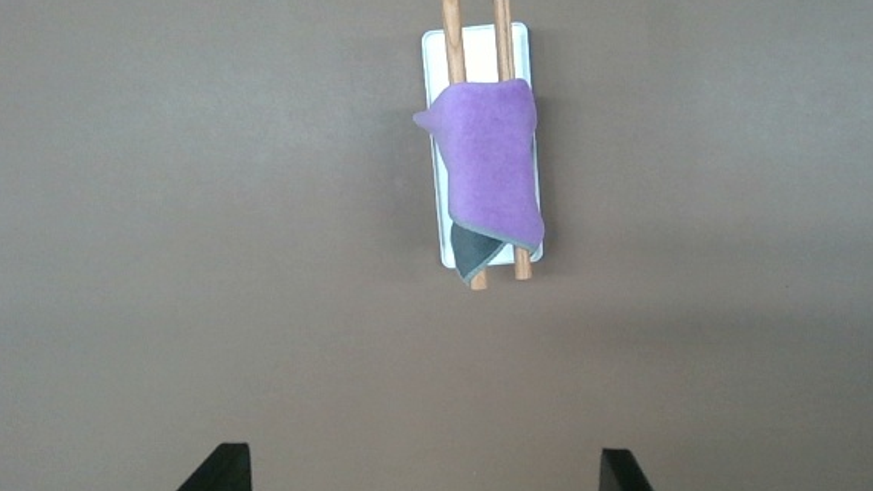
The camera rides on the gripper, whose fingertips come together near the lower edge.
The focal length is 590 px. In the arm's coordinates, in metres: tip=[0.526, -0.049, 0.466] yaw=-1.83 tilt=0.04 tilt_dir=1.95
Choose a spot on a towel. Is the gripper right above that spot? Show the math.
Towel: at (479, 124)
Going straight down, the gripper lands at: (467, 284)
Gap right in the image ~ 0.012 m
Gap up in the image ~ 0.133 m
Image right, in the arm's axes = (cos(yaw), sin(yaw)) = (cos(-1.83), sin(-1.83)) = (-0.256, -0.967)
Image up, in the arm's axes = (-sin(yaw), cos(yaw)) = (0.967, -0.256)
Move = gap right * image right + gap up * image up = 0.012 * (-0.256, -0.967) + 0.133 * (0.967, -0.256) = (0.126, -0.046) m
Goal = tip + move = (0.526, -0.049) + (0.126, -0.046) = (0.652, -0.095) m
Distance to move = sqrt(0.126**2 + (-0.046)**2) = 0.134 m
Lined up (within 0.02 m)? 0.134 >= 0.02, so no
